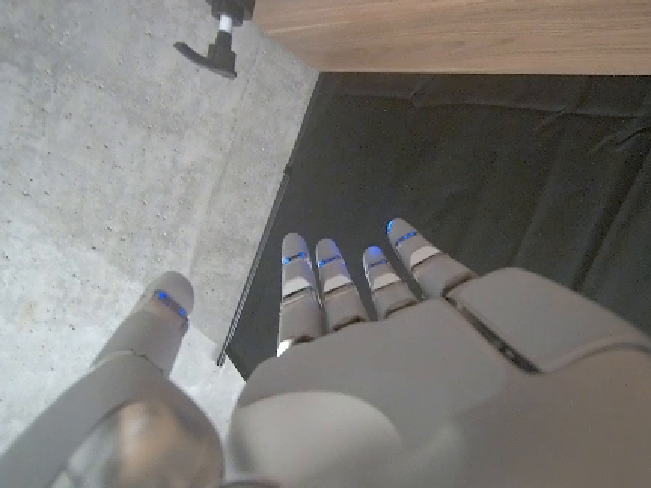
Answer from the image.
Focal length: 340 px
How far off is the spot at column 139, row 24 from whoever took this picture? I need it in meters. Tell me briefly.
Approximately 0.759m.
How far off is the spot at column 231, row 249 from whoever took this picture? I need it in meters. Tell me briefly.
Approximately 1.034m.
How far off is the spot at column 24, row 306 from whoever took this picture? I need it in meters. Tell me briefly.
Approximately 0.803m.
How far off is the spot at column 2, row 24 from whoever took this picture? I need it in meters. Tell me briefly.
Approximately 0.658m.
How far off is the spot at column 469, row 29 from whoever took this picture? I need it in meters. Tell me briefly.
Approximately 0.493m.
How far off is the spot at column 531, row 145 from whoever took this picture? I need it in meters. Tell me briefly.
Approximately 0.519m.
